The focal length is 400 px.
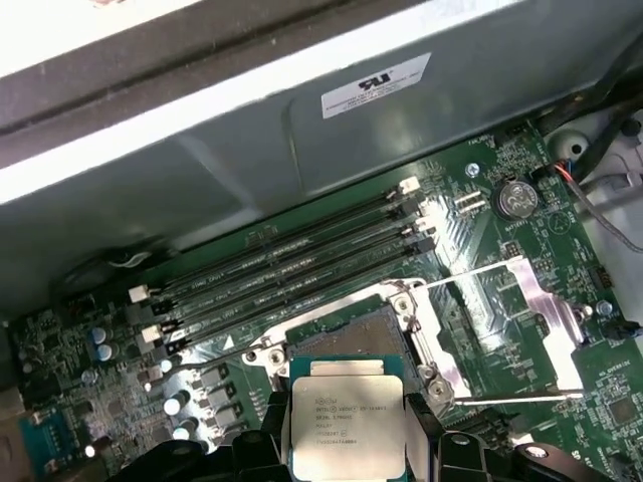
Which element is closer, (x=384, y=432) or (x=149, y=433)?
(x=384, y=432)

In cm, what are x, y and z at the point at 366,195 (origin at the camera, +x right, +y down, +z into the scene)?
(2.4, -2.7, 21.2)

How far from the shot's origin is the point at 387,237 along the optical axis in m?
0.208

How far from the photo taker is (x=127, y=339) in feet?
0.679

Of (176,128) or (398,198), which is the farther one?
(398,198)

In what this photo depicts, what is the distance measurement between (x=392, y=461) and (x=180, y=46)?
0.149m

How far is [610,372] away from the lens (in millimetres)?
207

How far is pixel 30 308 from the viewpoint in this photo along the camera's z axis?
19.9cm

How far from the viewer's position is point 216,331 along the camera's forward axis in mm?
206

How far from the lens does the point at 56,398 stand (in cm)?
20.4

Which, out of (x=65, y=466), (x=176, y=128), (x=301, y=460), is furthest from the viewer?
(x=65, y=466)

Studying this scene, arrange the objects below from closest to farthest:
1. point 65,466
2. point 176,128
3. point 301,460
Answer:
point 176,128 → point 301,460 → point 65,466

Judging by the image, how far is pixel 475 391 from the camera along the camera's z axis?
0.206 m

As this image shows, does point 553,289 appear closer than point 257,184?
No

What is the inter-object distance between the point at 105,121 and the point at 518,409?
0.735ft

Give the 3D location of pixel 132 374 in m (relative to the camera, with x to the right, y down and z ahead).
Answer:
(-0.098, 0.066, 0.206)

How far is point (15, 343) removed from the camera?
0.674ft

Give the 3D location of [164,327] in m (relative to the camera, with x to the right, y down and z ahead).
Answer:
(-0.077, 0.040, 0.196)

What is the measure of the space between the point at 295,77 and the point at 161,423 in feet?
0.653

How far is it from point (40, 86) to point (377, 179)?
0.169 meters

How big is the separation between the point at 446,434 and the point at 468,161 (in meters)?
0.151

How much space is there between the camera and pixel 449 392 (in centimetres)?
20.0

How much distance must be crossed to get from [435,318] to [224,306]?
0.352 feet
